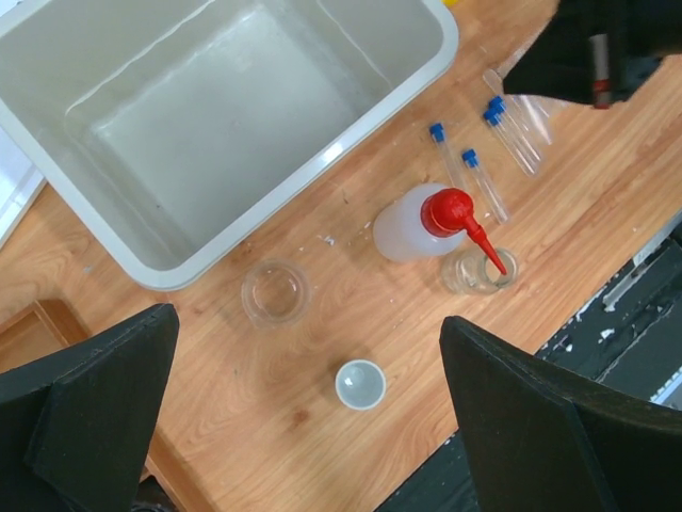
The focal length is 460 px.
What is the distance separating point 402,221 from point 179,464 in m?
0.301

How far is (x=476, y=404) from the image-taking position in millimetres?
118

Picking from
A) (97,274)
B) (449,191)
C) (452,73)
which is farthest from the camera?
(452,73)

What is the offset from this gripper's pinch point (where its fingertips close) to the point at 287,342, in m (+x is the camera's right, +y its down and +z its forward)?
(-0.041, 0.064, 0.294)

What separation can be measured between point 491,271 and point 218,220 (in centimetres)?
25.3

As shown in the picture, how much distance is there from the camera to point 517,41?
1.656ft

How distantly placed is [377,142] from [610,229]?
26.4cm

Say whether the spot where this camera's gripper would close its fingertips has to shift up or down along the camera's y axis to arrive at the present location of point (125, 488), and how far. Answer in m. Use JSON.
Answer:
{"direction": "down", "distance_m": 0.036}

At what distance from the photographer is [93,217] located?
286 mm

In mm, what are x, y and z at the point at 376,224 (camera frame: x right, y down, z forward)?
(34, -31, 453)

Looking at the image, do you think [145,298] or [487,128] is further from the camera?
[487,128]

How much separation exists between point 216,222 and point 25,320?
18.8 cm

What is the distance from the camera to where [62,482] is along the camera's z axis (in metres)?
0.078

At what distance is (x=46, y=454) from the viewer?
0.242ft

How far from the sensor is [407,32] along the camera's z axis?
14.45 inches

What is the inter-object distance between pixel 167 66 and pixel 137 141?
77 millimetres

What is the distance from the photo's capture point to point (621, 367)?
0.491m

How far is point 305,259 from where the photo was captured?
0.452 metres

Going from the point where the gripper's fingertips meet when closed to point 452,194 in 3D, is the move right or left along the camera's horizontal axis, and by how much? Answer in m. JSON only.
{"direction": "right", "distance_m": 0.088}

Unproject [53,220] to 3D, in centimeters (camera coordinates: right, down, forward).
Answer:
(-27.3, -3.4, 41.6)

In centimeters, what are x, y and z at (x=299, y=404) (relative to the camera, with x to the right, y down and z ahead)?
(-4.0, 14.3, 44.1)

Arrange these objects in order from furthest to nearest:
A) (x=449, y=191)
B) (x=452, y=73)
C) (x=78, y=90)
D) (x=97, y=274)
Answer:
(x=452, y=73) > (x=97, y=274) > (x=78, y=90) > (x=449, y=191)

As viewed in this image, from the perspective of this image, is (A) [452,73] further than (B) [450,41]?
Yes

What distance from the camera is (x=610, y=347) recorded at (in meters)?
0.493

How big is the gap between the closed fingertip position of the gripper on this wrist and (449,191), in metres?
0.211

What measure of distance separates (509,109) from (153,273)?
39.9 cm

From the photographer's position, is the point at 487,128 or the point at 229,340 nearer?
the point at 229,340
